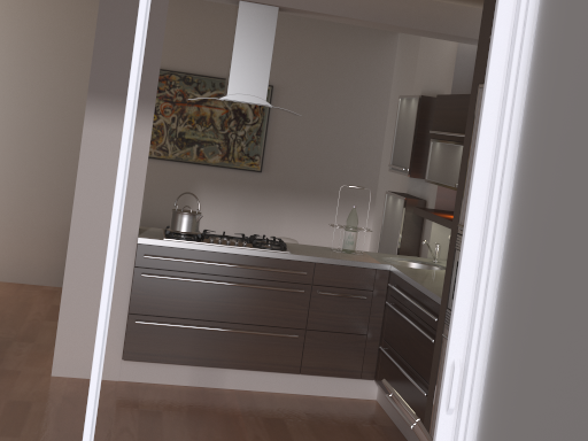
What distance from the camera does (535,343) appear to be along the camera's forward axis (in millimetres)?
3134

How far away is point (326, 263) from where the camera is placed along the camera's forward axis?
6.47 metres

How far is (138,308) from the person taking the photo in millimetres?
6335

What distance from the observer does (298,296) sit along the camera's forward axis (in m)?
6.47

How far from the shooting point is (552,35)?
9.94 ft

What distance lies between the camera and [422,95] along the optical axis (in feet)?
23.8

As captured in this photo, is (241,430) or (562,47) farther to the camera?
(241,430)

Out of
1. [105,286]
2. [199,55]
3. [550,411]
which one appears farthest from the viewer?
[199,55]

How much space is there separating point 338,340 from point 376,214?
3103mm

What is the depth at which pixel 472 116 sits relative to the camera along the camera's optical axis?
5.10m

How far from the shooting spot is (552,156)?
3.07 meters

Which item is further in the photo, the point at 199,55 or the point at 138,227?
the point at 199,55

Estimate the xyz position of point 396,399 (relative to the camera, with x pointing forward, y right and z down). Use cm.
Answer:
(428, 43, 75)

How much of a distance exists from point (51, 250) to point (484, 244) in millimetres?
6661

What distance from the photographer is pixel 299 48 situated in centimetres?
931

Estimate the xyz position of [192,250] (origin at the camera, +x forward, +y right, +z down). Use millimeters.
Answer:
(6342, -617, 184)

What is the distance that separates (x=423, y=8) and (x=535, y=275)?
368 centimetres

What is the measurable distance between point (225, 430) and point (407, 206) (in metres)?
2.36

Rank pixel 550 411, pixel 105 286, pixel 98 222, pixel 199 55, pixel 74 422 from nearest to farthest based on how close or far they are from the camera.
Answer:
1. pixel 105 286
2. pixel 550 411
3. pixel 74 422
4. pixel 98 222
5. pixel 199 55

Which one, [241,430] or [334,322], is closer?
[241,430]

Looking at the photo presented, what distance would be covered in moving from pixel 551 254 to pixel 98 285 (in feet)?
12.5

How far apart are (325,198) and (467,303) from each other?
6.38 metres

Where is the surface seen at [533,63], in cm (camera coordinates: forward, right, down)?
(303, 73, -48)
